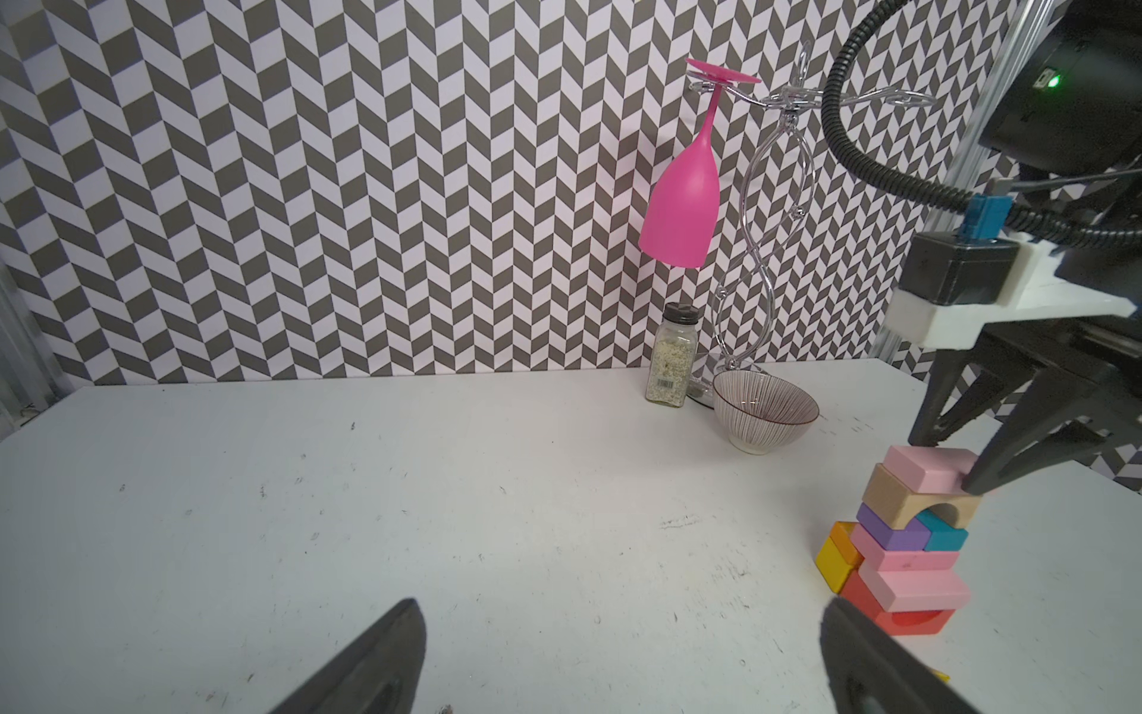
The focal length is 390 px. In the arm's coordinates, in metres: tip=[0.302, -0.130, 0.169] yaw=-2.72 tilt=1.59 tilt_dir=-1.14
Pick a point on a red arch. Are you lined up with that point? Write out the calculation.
Red arch: at (915, 622)
Where the gripper would land if lowered straight down: below the picture
Gap right in the picture: about 0.226 m
Gap up in the picture: about 0.121 m
Picture right, in the arm's axes = (cos(yaw), sin(yaw)) = (cos(-2.72), sin(-2.72)) = (-0.912, -0.409)
Picture up, in the arm's axes = (-sin(yaw), cos(yaw)) = (0.409, -0.912)
Move = gap right * picture right + gap up * picture up = 0.226 * (-0.912, -0.409) + 0.121 * (0.409, -0.912) = (-0.157, -0.203) m
New position = tip + move = (0.302, -0.130) + (-0.157, -0.203) = (0.145, -0.333) m
Length of the move = sqrt((-0.157)^2 + (-0.203)^2) = 0.257 m
Lined up (within 0.02 m)? 0.257 >= 0.02, so no
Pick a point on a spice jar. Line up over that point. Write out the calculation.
Spice jar: at (671, 365)
Where the gripper would land if lowered straight down: below the picture
Gap right in the picture: about 0.083 m
Gap up in the picture: about 0.388 m
Picture right, in the arm's axes = (cos(yaw), sin(yaw)) = (cos(-2.72), sin(-2.72)) = (-0.912, -0.409)
Picture up, in the arm's axes = (-sin(yaw), cos(yaw)) = (0.409, -0.912)
Move = gap right * picture right + gap up * picture up = 0.083 * (-0.912, -0.409) + 0.388 * (0.409, -0.912) = (0.083, -0.388) m
New position = tip + move = (0.302, -0.130) + (0.083, -0.388) = (0.385, -0.518) m
Length of the move = sqrt(0.083^2 + (-0.388)^2) = 0.397 m
Lined up before moving (within 0.02 m)? 0.397 >= 0.02, so no
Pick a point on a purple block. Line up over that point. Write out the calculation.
Purple block: at (886, 531)
Where the gripper would land if lowered straight down: below the picture
Gap right in the picture: about 0.192 m
Gap up in the picture: about 0.139 m
Picture right, in the arm's axes = (cos(yaw), sin(yaw)) = (cos(-2.72), sin(-2.72)) = (-0.912, -0.409)
Picture up, in the arm's axes = (-sin(yaw), cos(yaw)) = (0.409, -0.912)
Move = gap right * picture right + gap up * picture up = 0.192 * (-0.912, -0.409) + 0.139 * (0.409, -0.912) = (-0.118, -0.205) m
New position = tip + move = (0.302, -0.130) + (-0.118, -0.205) = (0.184, -0.335) m
Length of the move = sqrt((-0.118)^2 + (-0.205)^2) = 0.237 m
Lined up before moving (within 0.02 m)? 0.237 >= 0.02, so no
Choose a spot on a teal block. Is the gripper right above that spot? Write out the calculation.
Teal block: at (945, 532)
Where the gripper would land if lowered straight down: below the picture
Gap right in the picture: about 0.231 m
Gap up in the picture: about 0.138 m
Picture right, in the arm's axes = (cos(yaw), sin(yaw)) = (cos(-2.72), sin(-2.72)) = (-0.912, -0.409)
Picture up, in the arm's axes = (-sin(yaw), cos(yaw)) = (0.409, -0.912)
Move = gap right * picture right + gap up * picture up = 0.231 * (-0.912, -0.409) + 0.138 * (0.409, -0.912) = (-0.154, -0.220) m
New position = tip + move = (0.302, -0.130) + (-0.154, -0.220) = (0.148, -0.350) m
Length of the move = sqrt((-0.154)^2 + (-0.220)^2) = 0.269 m
Lined up (within 0.02 m)? 0.269 >= 0.02, so no
